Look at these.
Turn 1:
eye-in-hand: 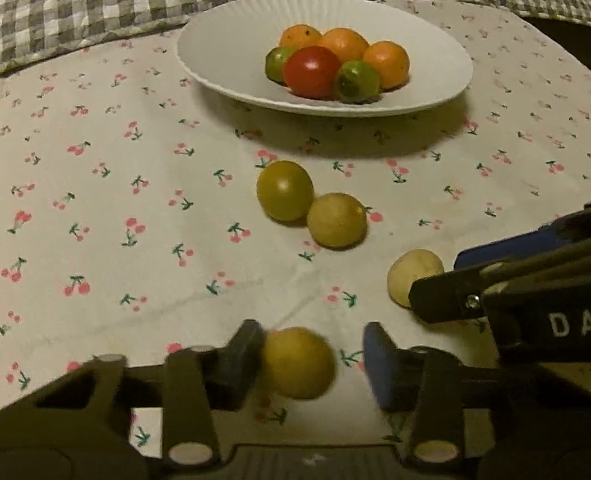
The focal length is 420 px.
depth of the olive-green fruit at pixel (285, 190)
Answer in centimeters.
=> 19.7 centimetres.
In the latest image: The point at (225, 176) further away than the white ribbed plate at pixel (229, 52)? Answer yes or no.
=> No.
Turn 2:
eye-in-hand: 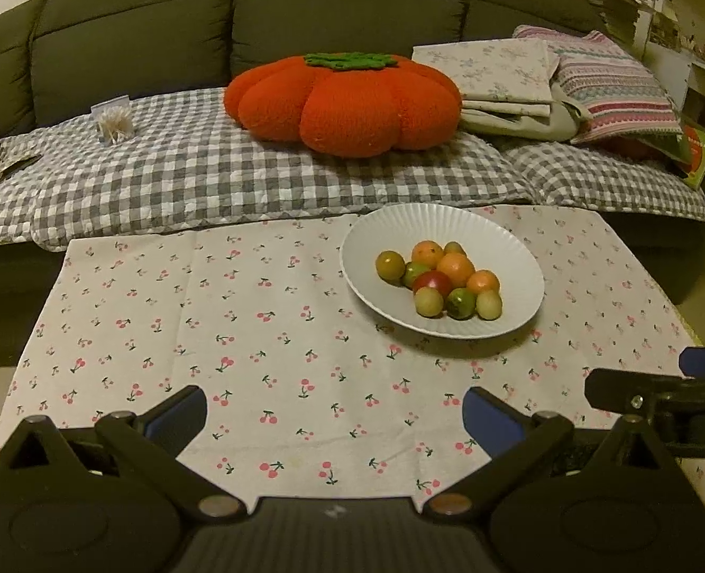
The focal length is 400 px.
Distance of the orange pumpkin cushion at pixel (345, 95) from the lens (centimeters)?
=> 46.0 centimetres.
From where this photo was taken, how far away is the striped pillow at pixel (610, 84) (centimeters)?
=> 60.5 centimetres.
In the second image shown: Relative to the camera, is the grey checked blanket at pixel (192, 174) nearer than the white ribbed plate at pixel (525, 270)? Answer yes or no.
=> No.
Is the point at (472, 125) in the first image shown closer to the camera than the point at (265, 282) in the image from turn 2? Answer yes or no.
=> Yes.
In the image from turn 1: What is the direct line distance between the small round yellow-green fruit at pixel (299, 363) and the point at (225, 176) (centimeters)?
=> 12.2 centimetres.
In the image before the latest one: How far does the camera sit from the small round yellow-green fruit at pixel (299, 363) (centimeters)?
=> 14.3 centimetres.
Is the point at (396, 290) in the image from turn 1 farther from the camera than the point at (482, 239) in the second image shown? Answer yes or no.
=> No.
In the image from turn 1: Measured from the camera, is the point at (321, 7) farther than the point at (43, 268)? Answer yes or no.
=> Yes.
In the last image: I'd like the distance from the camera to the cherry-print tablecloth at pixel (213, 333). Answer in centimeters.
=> 35.5 centimetres.
